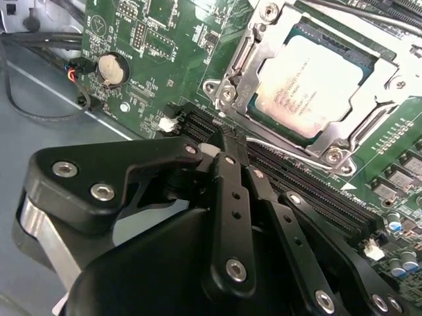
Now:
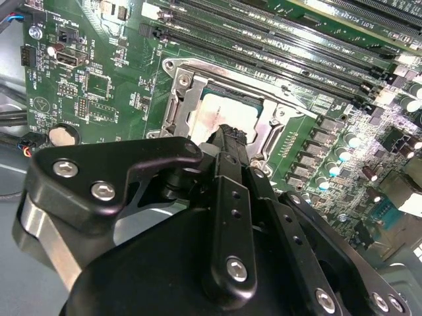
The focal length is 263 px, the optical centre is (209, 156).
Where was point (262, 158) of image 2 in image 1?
[347, 147]
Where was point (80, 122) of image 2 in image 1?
[134, 54]
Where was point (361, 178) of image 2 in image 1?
out of view
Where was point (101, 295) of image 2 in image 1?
on the gripper
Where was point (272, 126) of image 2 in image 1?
[377, 104]
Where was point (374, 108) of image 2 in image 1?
out of view
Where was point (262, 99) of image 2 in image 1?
[375, 58]
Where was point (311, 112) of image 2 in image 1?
out of view
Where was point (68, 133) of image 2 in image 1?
[118, 63]
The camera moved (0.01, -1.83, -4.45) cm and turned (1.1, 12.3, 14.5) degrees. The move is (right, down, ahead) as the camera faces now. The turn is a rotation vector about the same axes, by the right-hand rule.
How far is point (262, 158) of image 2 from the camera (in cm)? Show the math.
Match in image 1: (347, 147)
Lens distortion: small
Corrected for the turn = (347, 147) rotated by (-1.1, -12.3, -14.5) degrees = (276, 128)
Disparity in y = 128 − 158 = -30 px
Pixels from centre = 128 − 156 = -28 px
Depth = (focal length × move down − pixels from centre × move ahead) ÷ disparity = (263 × (-1.83) − (-28) × (-4.45)) ÷ (-30) = (-481.29 − 124.6) ÷ (-30) = -605.89 ÷ (-30) = 20.2 cm
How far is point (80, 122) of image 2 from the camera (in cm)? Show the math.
Match in image 1: (134, 54)
Lens distortion: small
Corrected for the turn = (134, 54) rotated by (-1.1, -12.3, -14.5) degrees = (43, 81)
Disparity in y = 81 − 122 = -41 px
Pixels from centre = 81 − 156 = -75 px
Depth = (focal length × move down − pixels from centre × move ahead) ÷ disparity = (263 × (-1.83) − (-75) × (-4.45)) ÷ (-41) = (-481.29 − 333.75) ÷ (-41) = -815.04 ÷ (-41) = 19.9 cm
